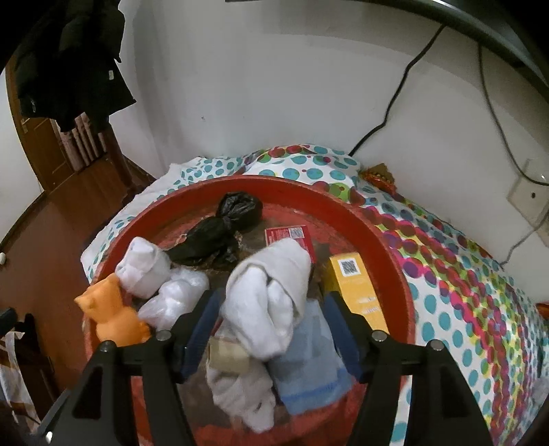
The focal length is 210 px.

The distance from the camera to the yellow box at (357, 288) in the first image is 158 mm.
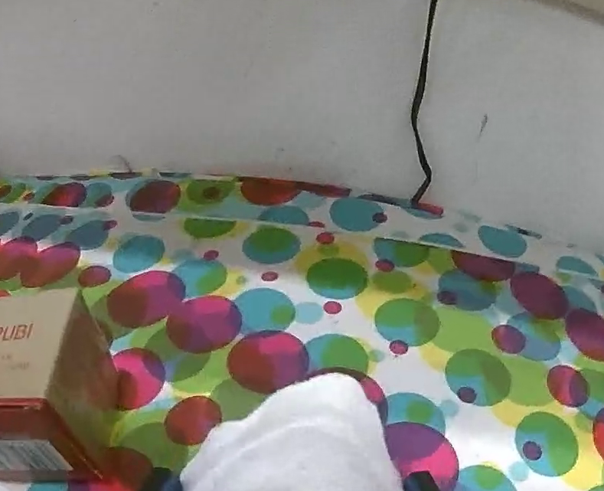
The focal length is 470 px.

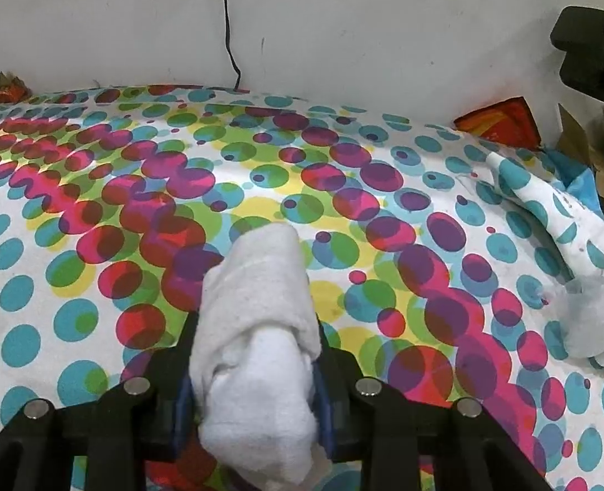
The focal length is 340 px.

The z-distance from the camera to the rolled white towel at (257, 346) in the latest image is 82 mm.
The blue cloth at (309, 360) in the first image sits 135 mm from the camera.
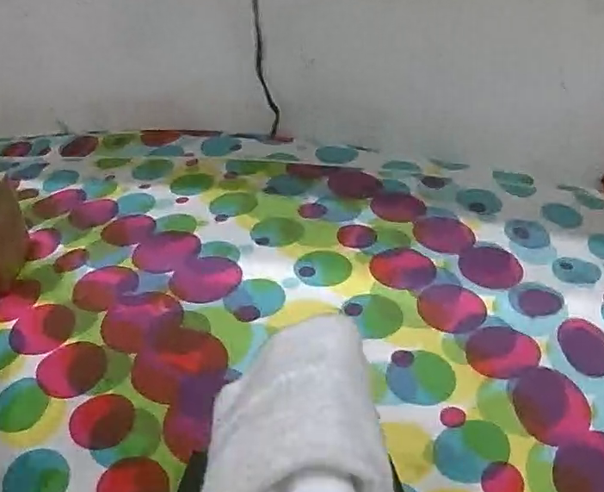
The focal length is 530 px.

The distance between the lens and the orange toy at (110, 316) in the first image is 131 mm.
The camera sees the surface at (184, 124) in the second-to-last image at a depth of 246 mm.
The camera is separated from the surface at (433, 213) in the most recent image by 258 mm.
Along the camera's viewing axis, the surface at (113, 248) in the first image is 188 mm out.
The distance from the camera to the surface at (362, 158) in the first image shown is 337 mm.
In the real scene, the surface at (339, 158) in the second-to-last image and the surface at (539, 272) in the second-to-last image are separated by 157 mm, point to point.
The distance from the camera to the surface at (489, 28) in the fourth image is 259 mm.
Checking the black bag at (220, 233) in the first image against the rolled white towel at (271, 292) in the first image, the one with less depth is the rolled white towel.
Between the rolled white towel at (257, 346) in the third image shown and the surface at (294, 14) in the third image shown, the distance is 260 mm.
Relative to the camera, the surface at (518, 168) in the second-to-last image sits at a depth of 196 mm.
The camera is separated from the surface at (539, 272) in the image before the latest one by 178 mm.
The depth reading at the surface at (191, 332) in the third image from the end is 167 mm.
